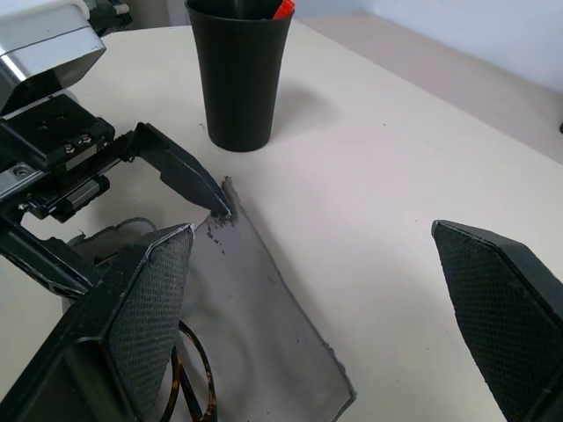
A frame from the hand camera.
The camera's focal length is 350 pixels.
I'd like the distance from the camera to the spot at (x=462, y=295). 8.6 cm
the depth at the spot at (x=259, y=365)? 18.0 cm
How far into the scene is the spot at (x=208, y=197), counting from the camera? 20.5 cm
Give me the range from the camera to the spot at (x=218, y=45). 23.6 cm
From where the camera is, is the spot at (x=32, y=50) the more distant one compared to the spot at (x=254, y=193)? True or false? false
